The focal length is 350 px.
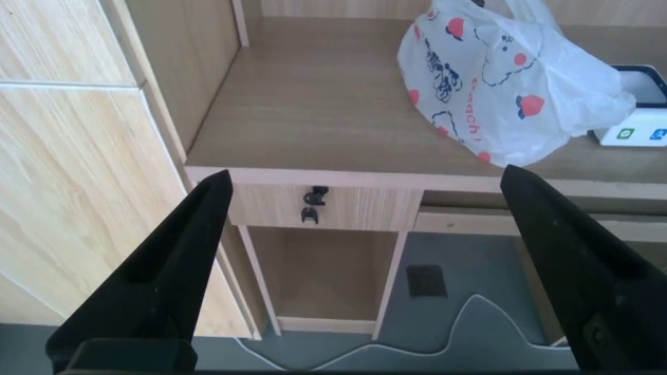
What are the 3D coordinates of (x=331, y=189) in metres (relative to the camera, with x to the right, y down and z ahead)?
(-0.003, 0.004, 0.492)

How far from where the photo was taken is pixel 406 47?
54.9cm

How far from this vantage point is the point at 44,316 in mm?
851

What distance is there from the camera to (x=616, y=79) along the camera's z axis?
350mm

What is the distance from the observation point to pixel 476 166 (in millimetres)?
461

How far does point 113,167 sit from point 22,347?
0.88 m

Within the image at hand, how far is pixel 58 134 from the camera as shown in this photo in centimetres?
42.7

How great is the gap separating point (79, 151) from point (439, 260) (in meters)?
1.00

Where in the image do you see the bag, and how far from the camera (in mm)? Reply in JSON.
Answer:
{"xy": [502, 72], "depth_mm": 371}

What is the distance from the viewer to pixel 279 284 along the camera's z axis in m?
0.90

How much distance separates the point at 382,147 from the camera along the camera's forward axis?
0.49 meters

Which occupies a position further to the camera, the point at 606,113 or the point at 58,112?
the point at 58,112

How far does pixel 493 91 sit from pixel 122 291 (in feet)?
1.32

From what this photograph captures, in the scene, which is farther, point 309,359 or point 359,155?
point 309,359

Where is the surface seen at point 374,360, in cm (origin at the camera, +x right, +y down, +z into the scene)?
(11.5, 48.2, 94.4)

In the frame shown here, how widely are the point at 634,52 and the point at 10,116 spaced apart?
103.4cm

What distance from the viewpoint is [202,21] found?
19.75 inches

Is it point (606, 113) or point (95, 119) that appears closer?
point (606, 113)
